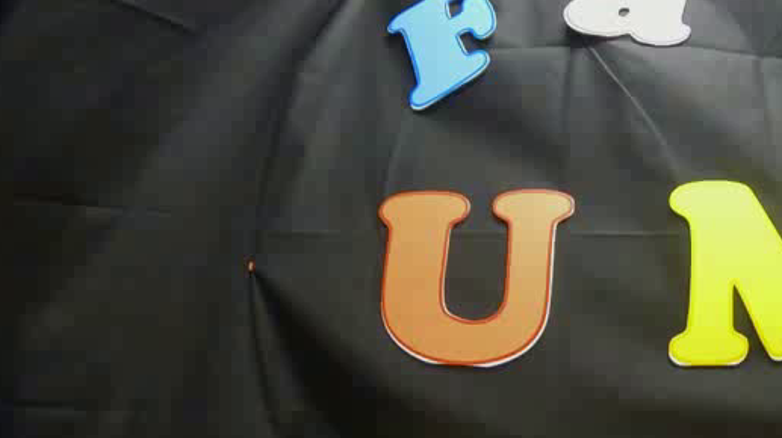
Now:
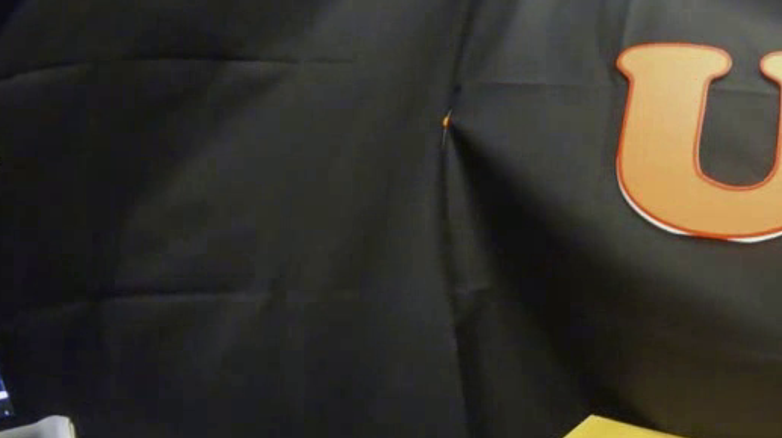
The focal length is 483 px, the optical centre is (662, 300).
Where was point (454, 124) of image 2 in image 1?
[257, 269]
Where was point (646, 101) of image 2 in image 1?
[401, 249]
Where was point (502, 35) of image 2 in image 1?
[295, 181]
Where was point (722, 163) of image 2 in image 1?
[462, 300]
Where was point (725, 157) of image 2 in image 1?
[465, 295]
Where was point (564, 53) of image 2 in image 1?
[340, 201]
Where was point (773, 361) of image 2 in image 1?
out of view
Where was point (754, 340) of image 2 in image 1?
out of view
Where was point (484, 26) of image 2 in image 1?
[282, 171]
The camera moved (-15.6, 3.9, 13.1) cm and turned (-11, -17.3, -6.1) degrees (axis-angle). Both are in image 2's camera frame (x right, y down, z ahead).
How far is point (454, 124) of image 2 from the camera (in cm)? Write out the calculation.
In image 1: (257, 269)
Lens distortion: too large to triangulate
Depth: about 67.3 cm
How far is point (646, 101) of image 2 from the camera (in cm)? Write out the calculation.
In image 1: (401, 249)
Lens distortion: too large to triangulate
Depth: about 61.1 cm
